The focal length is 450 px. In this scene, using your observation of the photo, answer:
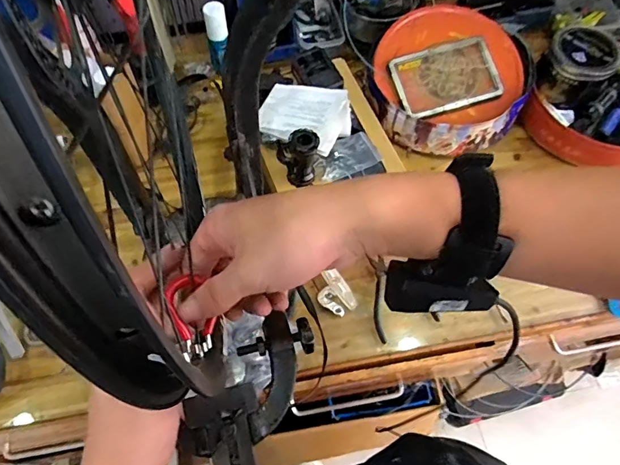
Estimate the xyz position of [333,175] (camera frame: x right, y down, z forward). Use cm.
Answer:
(3.8, -9.5, 78.1)

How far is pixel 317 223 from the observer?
246 millimetres

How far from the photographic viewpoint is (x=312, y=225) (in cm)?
24.6

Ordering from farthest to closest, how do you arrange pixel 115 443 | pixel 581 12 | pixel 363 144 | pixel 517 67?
1. pixel 581 12
2. pixel 517 67
3. pixel 363 144
4. pixel 115 443

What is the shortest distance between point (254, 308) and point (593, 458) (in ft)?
5.31

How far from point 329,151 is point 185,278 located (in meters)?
0.51

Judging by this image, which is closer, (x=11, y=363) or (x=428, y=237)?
(x=428, y=237)

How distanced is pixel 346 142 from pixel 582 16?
0.61m

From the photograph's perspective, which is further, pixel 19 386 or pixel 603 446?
pixel 603 446

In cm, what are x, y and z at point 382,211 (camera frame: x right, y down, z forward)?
(3.8, -1.0, 24.5)

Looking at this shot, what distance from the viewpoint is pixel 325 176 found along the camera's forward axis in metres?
0.78

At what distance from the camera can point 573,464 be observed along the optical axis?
1.41 m

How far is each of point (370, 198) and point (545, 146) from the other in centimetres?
78.6

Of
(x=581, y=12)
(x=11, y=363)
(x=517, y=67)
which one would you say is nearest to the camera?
(x=11, y=363)

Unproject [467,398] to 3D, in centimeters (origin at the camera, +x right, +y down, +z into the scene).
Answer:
(37.9, 40.4, 106.7)

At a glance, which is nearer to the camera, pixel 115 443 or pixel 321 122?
pixel 115 443

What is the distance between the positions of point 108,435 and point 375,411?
72.0cm

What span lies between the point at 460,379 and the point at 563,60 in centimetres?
69.1

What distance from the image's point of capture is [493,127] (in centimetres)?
84.1

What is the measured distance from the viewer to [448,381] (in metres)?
1.04

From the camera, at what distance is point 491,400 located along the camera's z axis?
106.6cm

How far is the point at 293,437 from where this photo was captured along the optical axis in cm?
91.5

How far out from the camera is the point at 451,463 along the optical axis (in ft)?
1.36
